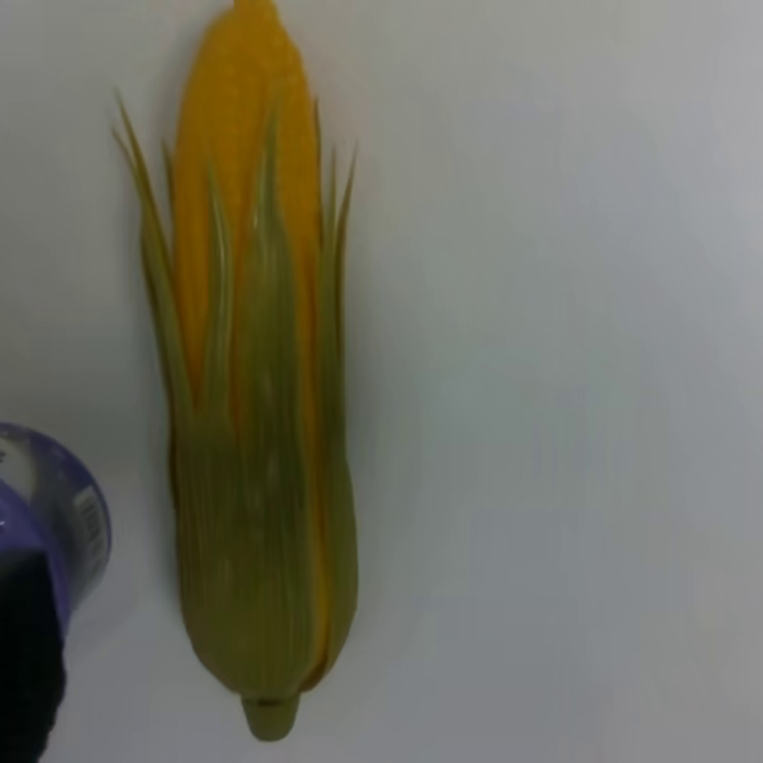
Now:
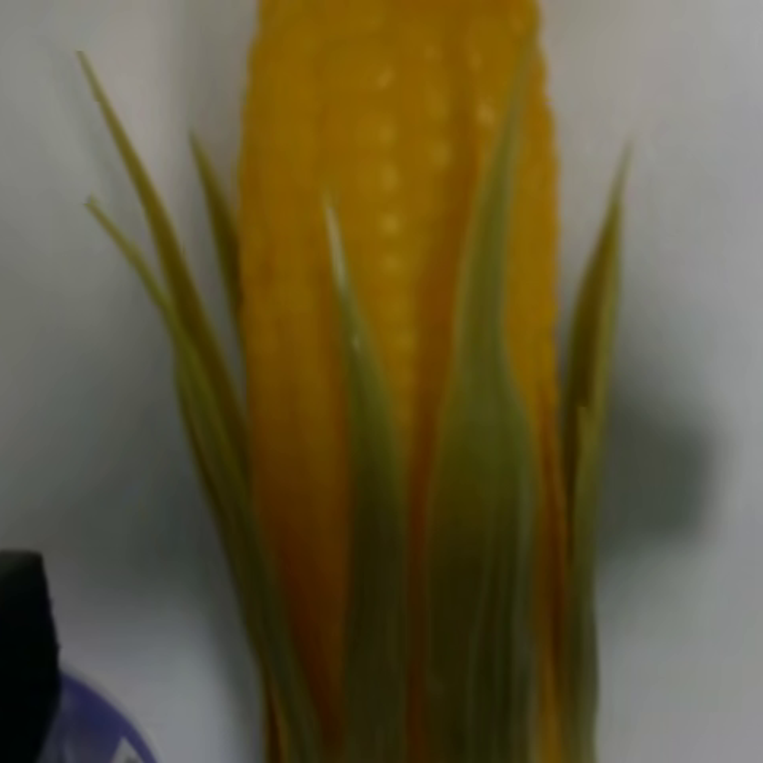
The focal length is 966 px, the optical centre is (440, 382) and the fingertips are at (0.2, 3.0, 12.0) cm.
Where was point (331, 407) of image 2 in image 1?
[203, 231]
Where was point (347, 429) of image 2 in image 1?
[209, 238]
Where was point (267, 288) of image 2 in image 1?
[182, 180]
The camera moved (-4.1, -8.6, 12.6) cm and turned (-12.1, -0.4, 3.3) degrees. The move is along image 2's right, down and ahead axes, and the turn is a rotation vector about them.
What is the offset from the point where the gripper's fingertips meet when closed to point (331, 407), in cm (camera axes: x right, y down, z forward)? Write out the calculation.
Same point in image 1: (203, 231)
Lens distortion: small
Without the rotation = (203, 231) rotated by (12.1, 0.4, -3.3) degrees = (182, 27)
Shift in y = 27 - 407 = -380 px
Pixels from centre = 27 - 382 = -355 px
Depth = (focal length × move down - pixels from centre × move ahead) / shift = (966 × (-8.6) - (-355) × 12.6) / (-380) = (-8307.6 - (-4473)) / (-380) = -3834.6 / (-380) = 10.1 cm
Right of the camera = (x - centre x) × depth / focal length = (331 - 440) × 10.1 / 966 = -1.1 cm
Down from the camera = (y - centre y) × depth / focal length = (407 - 382) × 10.1 / 966 = 0.3 cm
Offset = (right, down, depth) - fingertips = (-1.1, 0.3, 10.1) - (0.2, 3.0, 12.0) = (-1.3, -2.7, -1.9) cm
Between the fingers? no
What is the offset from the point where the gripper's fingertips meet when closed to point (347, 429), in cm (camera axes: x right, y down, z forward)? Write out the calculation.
Same point in image 1: (209, 238)
Lens distortion: small
Without the rotation = (209, 238) rotated by (12.1, 0.4, -3.3) degrees = (189, 34)
Shift in y = 34 - 429 = -395 px
Pixels from centre = 34 - 382 = -348 px
Depth = (focal length × move down - pixels from centre × move ahead) / shift = (966 × (-8.6) - (-348) × 12.6) / (-395) = (-8307.6 - (-4384.8)) / (-395) = -3922.8 / (-395) = 9.9 cm
Right of the camera = (x - centre x) × depth / focal length = (347 - 440) × 9.9 / 966 = -1.0 cm
Down from the camera = (y - centre y) × depth / focal length = (429 - 382) × 9.9 / 966 = 0.5 cm
Offset = (right, down, depth) - fingertips = (-1.0, 0.5, 9.9) - (0.2, 3.0, 12.0) = (-1.2, -2.5, -2.1) cm
Between the fingers? no
